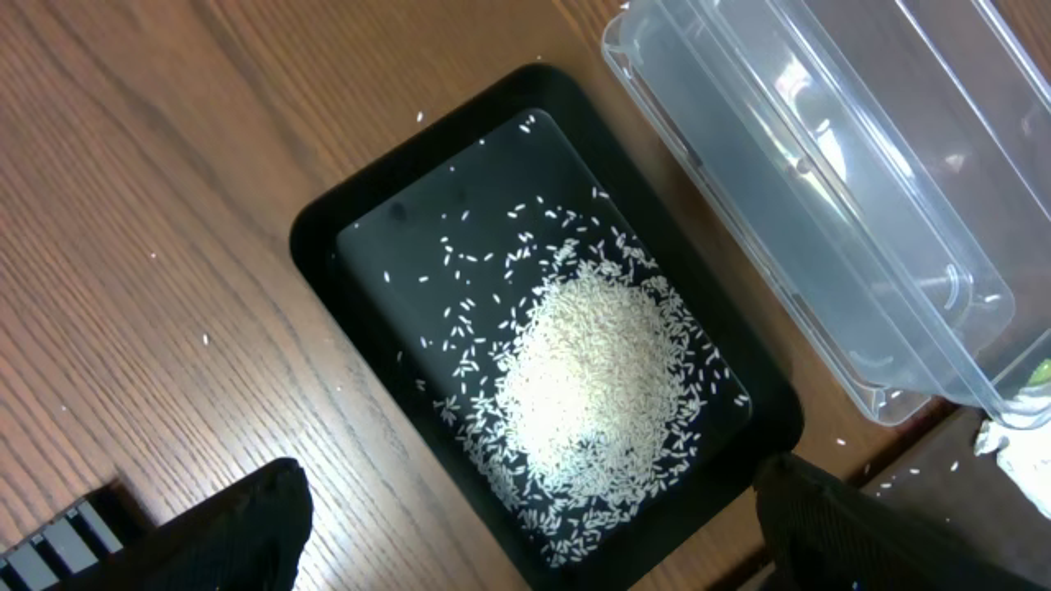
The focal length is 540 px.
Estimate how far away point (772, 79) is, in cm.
36.0
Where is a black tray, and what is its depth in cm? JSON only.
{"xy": [378, 222], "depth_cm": 32.2}
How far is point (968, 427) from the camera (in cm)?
36.0
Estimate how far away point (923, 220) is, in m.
0.368
